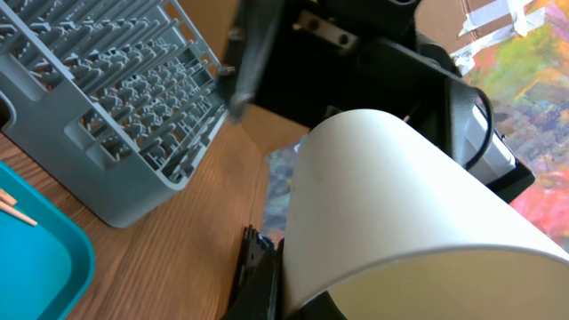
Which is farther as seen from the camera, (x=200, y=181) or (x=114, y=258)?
(x=200, y=181)

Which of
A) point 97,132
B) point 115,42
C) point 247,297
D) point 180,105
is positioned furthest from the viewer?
point 180,105

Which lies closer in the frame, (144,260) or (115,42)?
(144,260)

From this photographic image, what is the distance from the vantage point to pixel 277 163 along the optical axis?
3.443 ft

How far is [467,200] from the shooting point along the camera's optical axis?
6.5 centimetres

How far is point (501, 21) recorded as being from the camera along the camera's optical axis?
81.5 cm

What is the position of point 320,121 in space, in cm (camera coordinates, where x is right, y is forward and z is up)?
(2.3, 18.8, 2.6)

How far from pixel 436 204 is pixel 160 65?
2.136 feet

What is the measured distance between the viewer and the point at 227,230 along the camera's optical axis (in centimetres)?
58.4

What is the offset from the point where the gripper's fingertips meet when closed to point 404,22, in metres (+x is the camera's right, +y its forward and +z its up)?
(0.066, 0.062, 0.110)

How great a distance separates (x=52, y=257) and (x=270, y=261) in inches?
12.40

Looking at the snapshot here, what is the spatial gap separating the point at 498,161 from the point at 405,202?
1.190ft

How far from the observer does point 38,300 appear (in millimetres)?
260

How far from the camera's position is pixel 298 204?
0.292ft

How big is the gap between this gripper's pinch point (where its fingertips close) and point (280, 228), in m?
1.094

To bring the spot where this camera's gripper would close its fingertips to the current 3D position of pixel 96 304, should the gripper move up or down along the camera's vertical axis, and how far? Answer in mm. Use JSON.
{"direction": "down", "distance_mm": 119}

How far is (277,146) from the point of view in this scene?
1003mm

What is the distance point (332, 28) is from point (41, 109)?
1.009 ft

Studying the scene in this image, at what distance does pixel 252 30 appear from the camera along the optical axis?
12.3 centimetres

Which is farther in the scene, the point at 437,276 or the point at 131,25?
the point at 131,25

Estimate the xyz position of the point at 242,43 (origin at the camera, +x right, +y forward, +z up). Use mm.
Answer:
(-18, 124, 51)

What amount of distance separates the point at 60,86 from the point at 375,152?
32.8 centimetres

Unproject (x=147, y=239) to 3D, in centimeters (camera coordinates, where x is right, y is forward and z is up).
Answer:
(-19.3, 40.1, -11.0)

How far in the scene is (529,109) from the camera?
942 millimetres

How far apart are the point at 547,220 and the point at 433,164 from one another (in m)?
1.469

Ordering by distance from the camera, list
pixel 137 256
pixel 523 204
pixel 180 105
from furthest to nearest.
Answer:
pixel 523 204 > pixel 180 105 > pixel 137 256

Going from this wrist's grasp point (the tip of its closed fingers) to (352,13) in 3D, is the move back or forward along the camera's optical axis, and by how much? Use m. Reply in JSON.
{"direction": "forward", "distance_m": 0.064}
